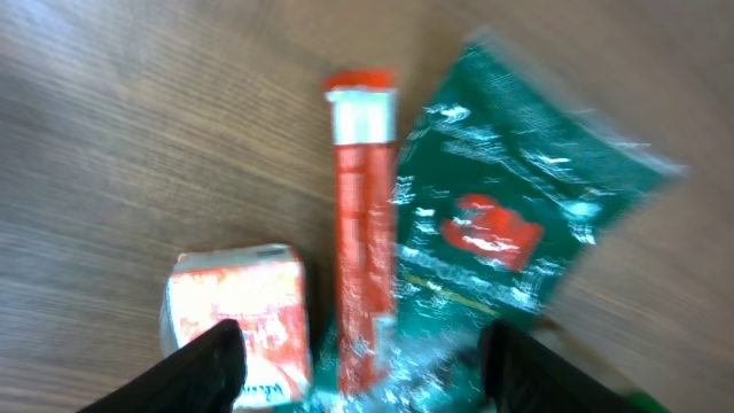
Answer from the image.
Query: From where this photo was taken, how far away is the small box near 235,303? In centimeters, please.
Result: I'd estimate 15.6 centimeters.
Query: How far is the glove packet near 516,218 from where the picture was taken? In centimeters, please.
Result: It's roughly 19.5 centimeters from the lens.
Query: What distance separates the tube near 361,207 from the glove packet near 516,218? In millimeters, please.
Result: Best guess: 86 millimeters.
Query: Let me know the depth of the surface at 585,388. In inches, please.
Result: Roughly 2.4 inches.
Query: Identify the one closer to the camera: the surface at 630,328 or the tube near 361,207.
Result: The tube near 361,207.
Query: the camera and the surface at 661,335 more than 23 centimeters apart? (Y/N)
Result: Y
